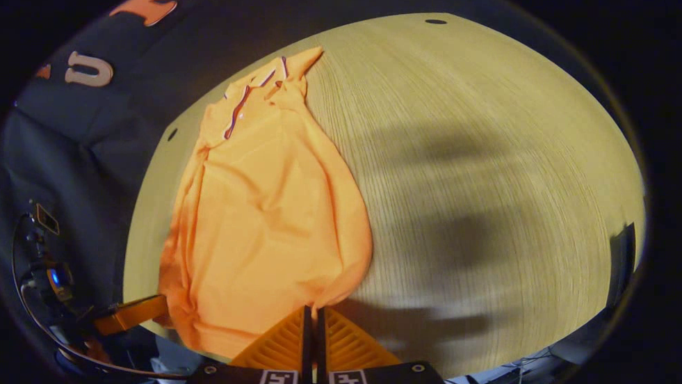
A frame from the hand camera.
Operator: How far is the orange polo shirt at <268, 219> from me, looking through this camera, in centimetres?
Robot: Approximately 19.9 centimetres.
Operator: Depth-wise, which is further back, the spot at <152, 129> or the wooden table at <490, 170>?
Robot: Farther: the spot at <152, 129>
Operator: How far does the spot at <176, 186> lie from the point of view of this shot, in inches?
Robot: 13.1 inches, roughly.
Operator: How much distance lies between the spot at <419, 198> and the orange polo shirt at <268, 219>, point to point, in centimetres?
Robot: About 13.4 centimetres, straight-line.
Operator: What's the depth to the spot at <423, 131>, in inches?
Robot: Looks like 7.5 inches.
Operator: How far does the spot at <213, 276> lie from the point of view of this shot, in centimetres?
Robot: It's 19.4 centimetres away.
